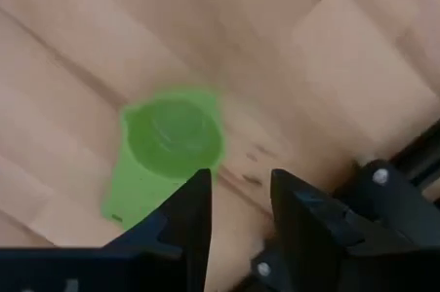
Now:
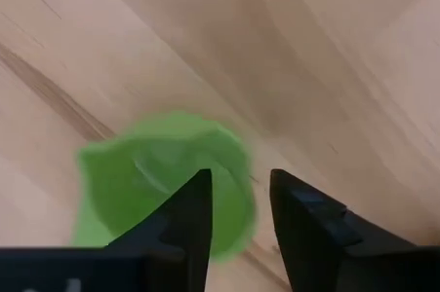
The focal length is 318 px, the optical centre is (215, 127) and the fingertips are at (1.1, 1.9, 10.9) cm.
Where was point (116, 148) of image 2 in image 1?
[139, 110]
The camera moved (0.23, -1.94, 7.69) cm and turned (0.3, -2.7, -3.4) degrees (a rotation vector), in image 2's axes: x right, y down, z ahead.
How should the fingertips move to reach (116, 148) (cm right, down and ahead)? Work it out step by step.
In image 1: (139, 110)
Lens distortion: small
Without the rotation = (139, 110) rotated by (-0.3, 2.7, 3.4) degrees = (156, 108)
Disparity in x = 156 - 116 = 40 px
Pixels from centre = 156 - 215 = -59 px
Depth = (focal length × move right - pixels from centre × move ahead) / disparity = (318 × 0.23 - (-59) × 7.69) / 40 = (73.14 - (-453.71)) / 40 = 526.85 / 40 = 13.2 cm
Right of the camera = (x - centre x) × depth / focal length = (116 - 215) × 13.2 / 318 = -4.1 cm
Down from the camera = (y - centre y) × depth / focal length = (148 - 127) × 13.2 / 318 = 0.9 cm
From the fingertips = (right, down, depth) - fingertips = (-4.1, 0.9, 13.2) - (1.1, 1.9, 10.9) = (-5.2, -1.0, 2.3) cm
If I closed now, would that point be between the fingertips? no
